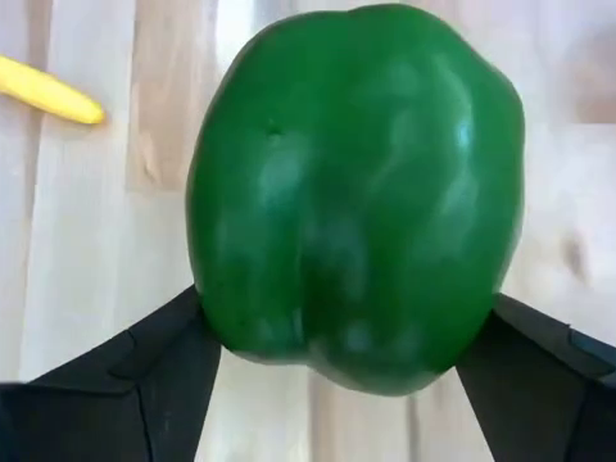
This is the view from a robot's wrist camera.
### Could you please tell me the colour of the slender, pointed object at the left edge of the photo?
The slender object is yellow.

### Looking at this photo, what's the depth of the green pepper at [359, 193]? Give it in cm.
7.2

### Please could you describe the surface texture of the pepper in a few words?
Smooth and shiny.

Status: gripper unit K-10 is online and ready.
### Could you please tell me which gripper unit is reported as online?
Unit K-10.

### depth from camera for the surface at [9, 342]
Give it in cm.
18.8

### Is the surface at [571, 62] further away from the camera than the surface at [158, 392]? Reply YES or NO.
YES

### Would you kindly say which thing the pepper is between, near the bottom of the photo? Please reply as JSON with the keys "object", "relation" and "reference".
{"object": "pepper", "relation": "between", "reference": "gripper fingers"}

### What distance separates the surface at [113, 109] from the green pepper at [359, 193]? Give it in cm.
18.0

